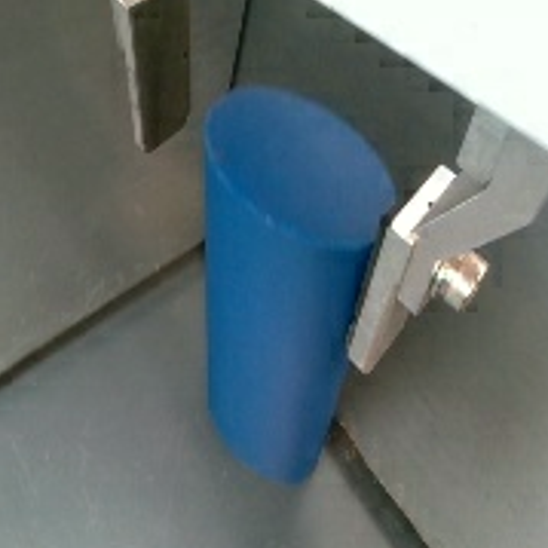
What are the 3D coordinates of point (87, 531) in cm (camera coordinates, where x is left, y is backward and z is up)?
(6.8, -16.5, -7.1)

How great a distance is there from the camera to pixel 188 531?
0.170 m

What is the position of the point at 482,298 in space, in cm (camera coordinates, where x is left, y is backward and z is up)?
(-7.0, -17.0, -0.7)

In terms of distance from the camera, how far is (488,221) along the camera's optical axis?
9.9cm

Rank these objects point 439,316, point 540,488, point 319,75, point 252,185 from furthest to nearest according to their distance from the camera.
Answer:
point 319,75 → point 439,316 → point 540,488 → point 252,185

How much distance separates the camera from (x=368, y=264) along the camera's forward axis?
120mm

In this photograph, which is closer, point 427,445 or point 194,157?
point 427,445

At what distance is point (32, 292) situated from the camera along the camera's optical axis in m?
0.189

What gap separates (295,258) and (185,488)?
0.328ft

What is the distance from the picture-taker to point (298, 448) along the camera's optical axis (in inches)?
6.49

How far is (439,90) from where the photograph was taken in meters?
0.188

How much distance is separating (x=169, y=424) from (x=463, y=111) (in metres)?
0.142

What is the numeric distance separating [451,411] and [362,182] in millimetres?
82

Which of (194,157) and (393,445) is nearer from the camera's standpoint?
(393,445)

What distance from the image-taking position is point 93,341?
204mm

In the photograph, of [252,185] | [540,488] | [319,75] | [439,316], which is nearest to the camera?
[252,185]

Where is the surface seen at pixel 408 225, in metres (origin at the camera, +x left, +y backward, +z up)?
(-0.029, -0.110, 0.008)

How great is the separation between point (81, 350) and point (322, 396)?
0.113 m

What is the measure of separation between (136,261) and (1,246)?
0.056 m

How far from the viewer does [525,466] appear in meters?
0.157

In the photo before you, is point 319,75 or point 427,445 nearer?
point 427,445

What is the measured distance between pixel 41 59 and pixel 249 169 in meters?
0.122

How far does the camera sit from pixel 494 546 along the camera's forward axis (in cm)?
15.8
